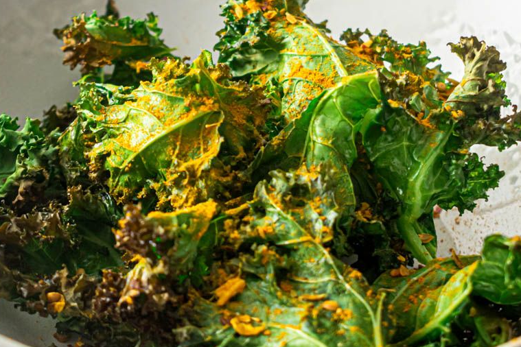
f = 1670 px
What's the depth of the crispy kale chip located at (439, 136) in this frame? Report lengths in millimeters. Digits only. Answer: 385
